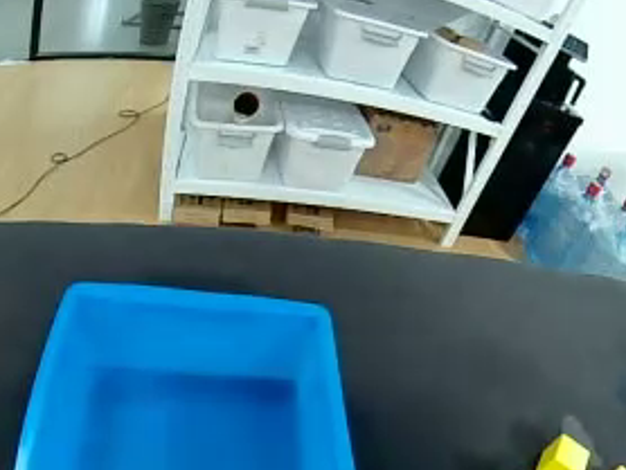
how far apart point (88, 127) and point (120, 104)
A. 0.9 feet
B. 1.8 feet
A
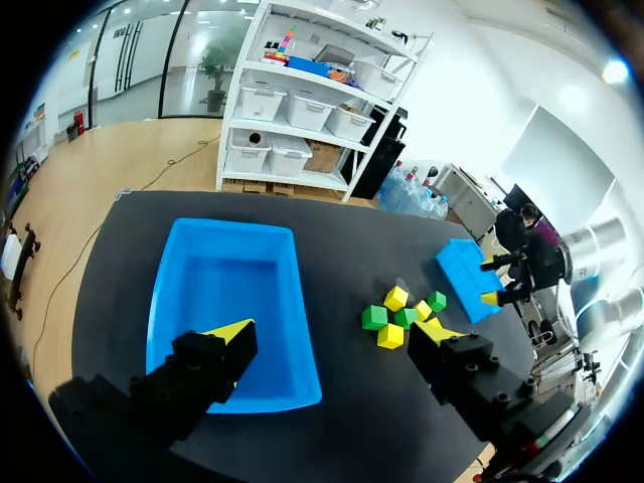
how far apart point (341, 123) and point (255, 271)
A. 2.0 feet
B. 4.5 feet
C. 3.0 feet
B
